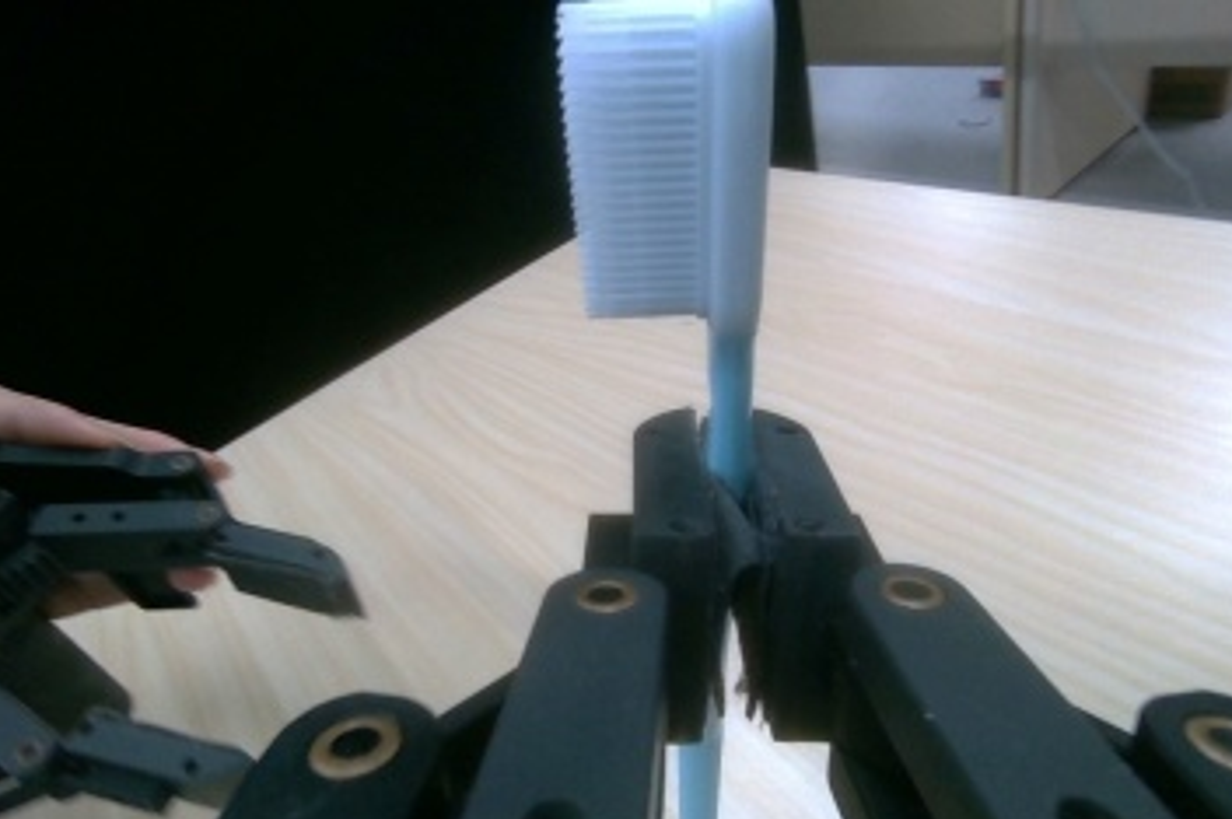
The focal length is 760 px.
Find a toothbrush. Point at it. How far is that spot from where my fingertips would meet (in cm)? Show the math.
Where the fingertips would meet: at (706, 464), depth ≈ 11.2 cm
Toothbrush: at (666, 61), depth ≈ 7.3 cm
Forward = object depth − fingertip depth = 7.3 − 11.2 = -3.9 cm
Right of the fingertips ≈ -0.7 cm
Down from the fingertips ≈ -4.1 cm
Total distance = √(forward² + right² + down²) = √((-3.9)² + (-0.7)² + (-4.1)²) = 5.7 cm
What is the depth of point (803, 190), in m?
0.563
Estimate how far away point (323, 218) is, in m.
0.920
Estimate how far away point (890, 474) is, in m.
0.316
